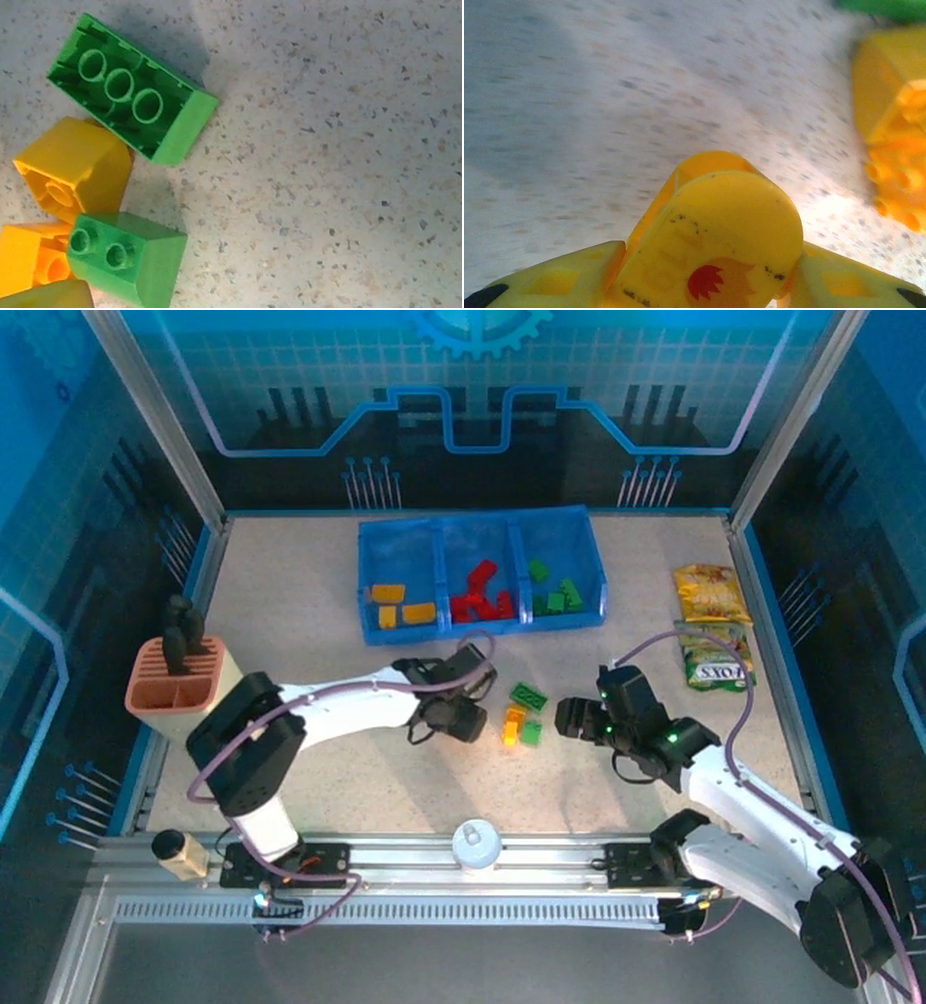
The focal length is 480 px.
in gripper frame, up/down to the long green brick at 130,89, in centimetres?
A correction of 0.6 cm up.

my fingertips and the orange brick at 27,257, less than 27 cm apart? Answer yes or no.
yes

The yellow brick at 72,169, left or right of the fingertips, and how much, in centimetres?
Looks like 7.8 cm to the left.

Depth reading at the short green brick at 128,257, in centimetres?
Roughly 15.8 cm.

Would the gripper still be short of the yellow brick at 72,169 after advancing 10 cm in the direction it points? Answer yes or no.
no

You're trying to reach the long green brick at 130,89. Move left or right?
Left!

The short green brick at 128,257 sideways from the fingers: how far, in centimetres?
5.1 cm to the left.

